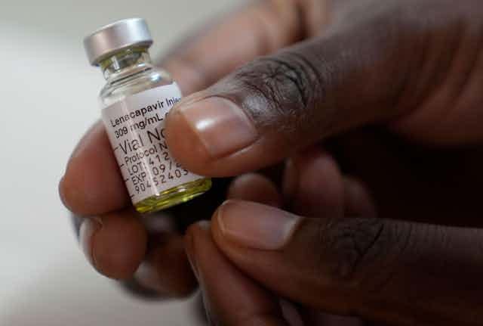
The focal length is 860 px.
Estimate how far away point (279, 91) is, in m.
0.166
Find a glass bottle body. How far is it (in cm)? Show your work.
Position in the image: (134, 82)
Edge pixels: (121, 52), (173, 205)
Size in the image = sqrt((173 - 121)^2 + (205 - 52)^2) = 162 px
Actual size: about 3.2 cm
Distance = focal length * actual size / size in the image = 860 * 3.2 / 162 = 17.0 cm
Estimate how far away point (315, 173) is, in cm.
21.0
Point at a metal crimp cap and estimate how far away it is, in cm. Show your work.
Position in the image: (116, 38)
Edge pixels: (85, 51), (147, 26)
Size in the image = sqrt((147 - 85)^2 + (51 - 26)^2) = 67 px
Actual size: about 1.3 cm
Distance = focal length * actual size / size in the image = 860 * 1.3 / 67 = 16.7 cm
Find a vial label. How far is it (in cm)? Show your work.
Position in the image: (146, 141)
Edge pixels: (138, 93), (153, 194)
Size in the image = sqrt((153 - 138)^2 + (194 - 93)^2) = 102 px
Actual size: about 1.9 cm
Distance = focal length * actual size / size in the image = 860 * 1.9 / 102 = 16.0 cm
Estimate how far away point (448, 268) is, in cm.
15.0
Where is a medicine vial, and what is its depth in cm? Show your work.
Position in the image: (139, 116)
Edge pixels: (114, 23), (167, 207)
Size in the image = sqrt((167 - 114)^2 + (207 - 23)^2) = 191 px
Actual size: about 3.7 cm
Distance = focal length * actual size / size in the image = 860 * 3.7 / 191 = 16.7 cm
